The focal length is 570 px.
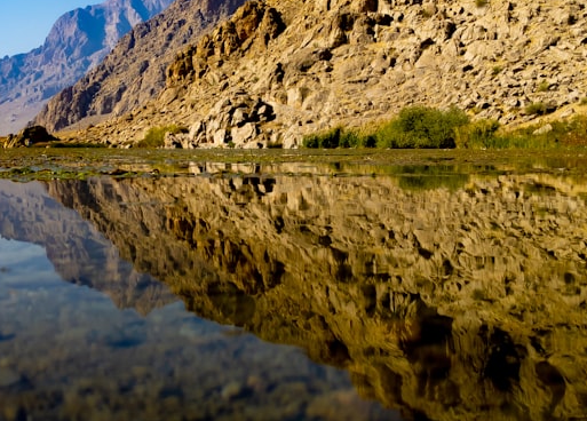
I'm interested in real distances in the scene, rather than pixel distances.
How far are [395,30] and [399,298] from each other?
2298 inches

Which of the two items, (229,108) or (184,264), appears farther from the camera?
(229,108)

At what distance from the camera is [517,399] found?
118 inches

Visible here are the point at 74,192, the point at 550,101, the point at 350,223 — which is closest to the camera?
the point at 350,223

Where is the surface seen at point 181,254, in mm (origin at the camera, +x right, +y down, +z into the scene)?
(-1217, 457, 6137)

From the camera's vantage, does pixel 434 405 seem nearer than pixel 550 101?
Yes

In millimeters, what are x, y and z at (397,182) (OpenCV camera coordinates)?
(2571, -745, 14361)

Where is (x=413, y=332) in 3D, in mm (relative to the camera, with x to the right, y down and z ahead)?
(776, 781, 3872)

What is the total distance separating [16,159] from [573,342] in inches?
1256

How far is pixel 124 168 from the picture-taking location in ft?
69.3

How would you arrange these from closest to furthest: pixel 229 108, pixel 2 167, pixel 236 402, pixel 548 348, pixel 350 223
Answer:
1. pixel 236 402
2. pixel 548 348
3. pixel 350 223
4. pixel 2 167
5. pixel 229 108

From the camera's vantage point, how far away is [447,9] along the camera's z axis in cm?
5614

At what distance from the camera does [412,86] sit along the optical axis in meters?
52.0

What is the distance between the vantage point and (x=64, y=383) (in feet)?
9.39

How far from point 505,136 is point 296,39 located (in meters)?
36.8

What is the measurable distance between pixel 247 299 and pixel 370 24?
61.0 m

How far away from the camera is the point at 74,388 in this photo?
2825 millimetres

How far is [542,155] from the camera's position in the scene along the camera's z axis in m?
27.8

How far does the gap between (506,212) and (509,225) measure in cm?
131

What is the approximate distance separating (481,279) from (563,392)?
7.00 ft

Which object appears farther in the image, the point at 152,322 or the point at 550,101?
the point at 550,101

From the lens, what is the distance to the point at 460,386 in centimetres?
312

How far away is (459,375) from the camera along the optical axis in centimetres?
325
